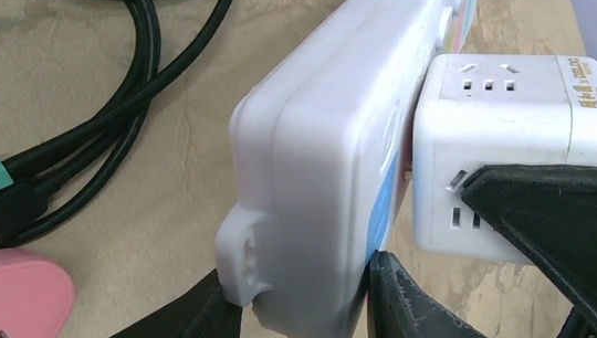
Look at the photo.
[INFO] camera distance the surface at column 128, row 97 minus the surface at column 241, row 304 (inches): 3.2
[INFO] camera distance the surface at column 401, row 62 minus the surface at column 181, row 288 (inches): -3.9
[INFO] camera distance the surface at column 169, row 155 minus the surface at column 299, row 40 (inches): -2.1
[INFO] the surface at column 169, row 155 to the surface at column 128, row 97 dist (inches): 1.4
